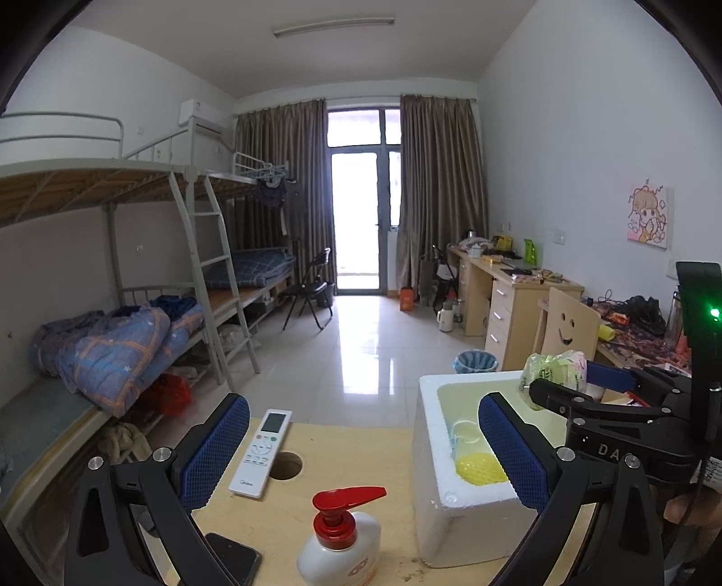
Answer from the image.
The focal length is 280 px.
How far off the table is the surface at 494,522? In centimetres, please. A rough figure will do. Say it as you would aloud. Thirteen centimetres.
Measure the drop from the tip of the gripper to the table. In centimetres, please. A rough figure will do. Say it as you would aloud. Twenty-six centimetres.
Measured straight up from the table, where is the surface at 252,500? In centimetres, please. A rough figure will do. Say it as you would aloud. Zero centimetres.
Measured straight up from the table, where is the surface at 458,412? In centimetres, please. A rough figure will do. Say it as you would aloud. Twelve centimetres.
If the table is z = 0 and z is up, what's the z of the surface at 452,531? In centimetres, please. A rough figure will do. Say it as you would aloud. Thirteen centimetres.
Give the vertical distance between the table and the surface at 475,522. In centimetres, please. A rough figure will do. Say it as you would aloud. Fourteen centimetres.
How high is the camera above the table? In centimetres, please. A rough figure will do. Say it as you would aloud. Thirty-four centimetres.
